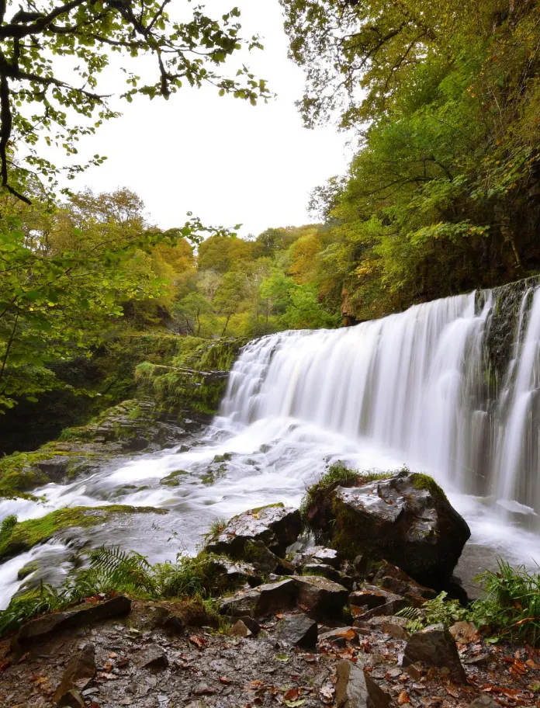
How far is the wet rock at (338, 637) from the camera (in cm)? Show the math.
Edges: (318, 640), (358, 634)
Real span: about 31.4 cm
Span in pixels = sqrt((358 - 318)^2 + (640 - 634)^2) = 40 px
Focal length: about 360 px
Distance = focal length * real span / span in pixels = 360 * 31.4 / 40 = 282.6 cm
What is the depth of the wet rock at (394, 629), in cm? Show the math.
Edges: (381, 624), (408, 637)
Real span: about 23.4 cm
Span in pixels = sqrt((408 - 381)^2 + (637 - 624)^2) = 30 px
Distance = focal length * real span / span in pixels = 360 * 23.4 / 30 = 280.8 cm
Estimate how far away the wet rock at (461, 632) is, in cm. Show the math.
Edges: (457, 621), (470, 642)
Real span: about 18.5 cm
Span in pixels = sqrt((470 - 457)^2 + (642 - 621)^2) = 25 px
Distance = focal length * real span / span in pixels = 360 * 18.5 / 25 = 266.4 cm
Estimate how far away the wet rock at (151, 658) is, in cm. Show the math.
Edges: (135, 656), (167, 657)
Real span: about 19.1 cm
Span in pixels = sqrt((167 - 135)^2 + (657 - 656)^2) = 32 px
Distance = focal length * real span / span in pixels = 360 * 19.1 / 32 = 214.9 cm
